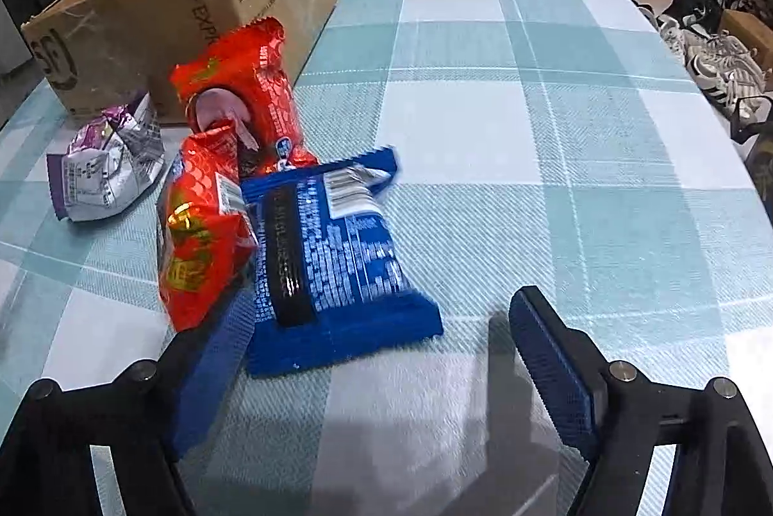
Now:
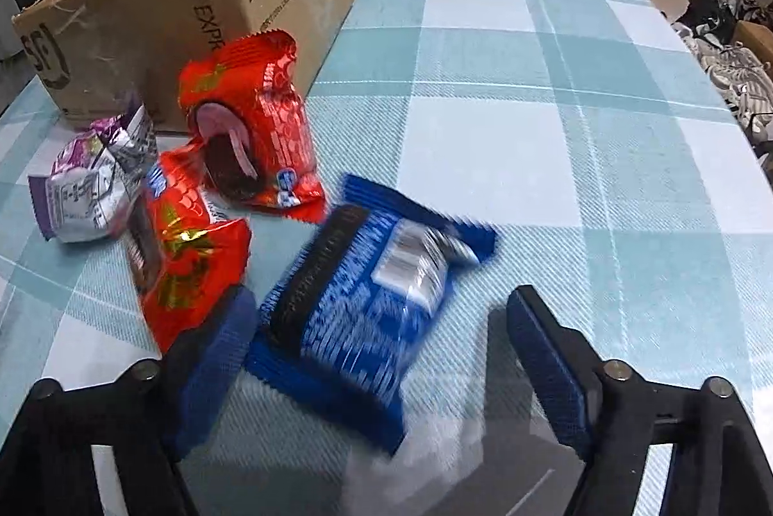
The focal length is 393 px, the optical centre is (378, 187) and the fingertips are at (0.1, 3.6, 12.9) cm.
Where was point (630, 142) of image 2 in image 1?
[591, 111]
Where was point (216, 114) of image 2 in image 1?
[214, 99]
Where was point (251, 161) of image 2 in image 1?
[252, 133]
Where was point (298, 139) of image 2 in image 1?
[290, 112]
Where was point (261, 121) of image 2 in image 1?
[259, 95]
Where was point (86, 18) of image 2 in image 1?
[94, 22]
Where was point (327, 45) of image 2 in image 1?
[311, 43]
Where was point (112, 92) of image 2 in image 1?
[117, 91]
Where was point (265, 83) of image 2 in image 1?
[261, 62]
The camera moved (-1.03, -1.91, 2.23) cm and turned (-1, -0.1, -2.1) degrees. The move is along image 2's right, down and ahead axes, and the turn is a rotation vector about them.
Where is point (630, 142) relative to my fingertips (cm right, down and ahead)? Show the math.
Match in image 1: (591, 111)
Lens distortion: too large to triangulate
Estimated depth: about 18.5 cm
Right of the camera: about 14.0 cm
Down from the camera: about -2.5 cm
Offset = (right, down, depth) - fingertips = (14.0, -2.5, 18.5) - (0.1, 3.6, 12.9) = (13.9, -6.1, 5.6) cm
Between the fingers? no
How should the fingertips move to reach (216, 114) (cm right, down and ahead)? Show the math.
Match in image 1: (214, 99)
Lens distortion: too large to triangulate
Estimated depth: about 15.1 cm
Right of the camera: about -6.7 cm
Down from the camera: about -3.0 cm
Offset = (right, down, depth) - fingertips = (-6.7, -3.0, 15.1) - (0.1, 3.6, 12.9) = (-6.8, -6.6, 2.2) cm
Between the fingers? no
